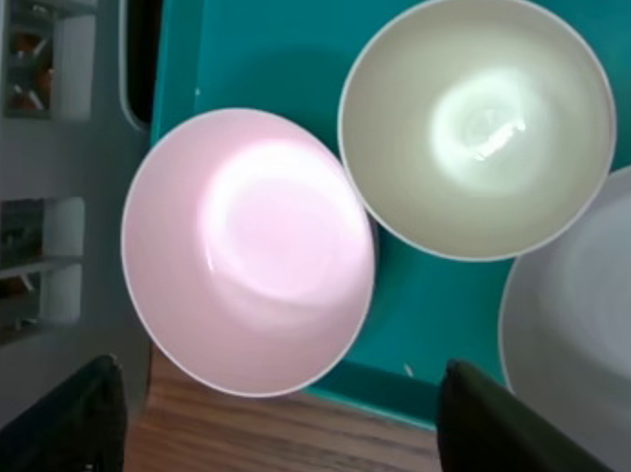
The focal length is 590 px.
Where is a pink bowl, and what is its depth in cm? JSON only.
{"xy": [245, 223], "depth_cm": 29.6}
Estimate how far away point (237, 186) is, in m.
0.295
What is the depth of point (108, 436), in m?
0.086
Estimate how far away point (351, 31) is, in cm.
27.3
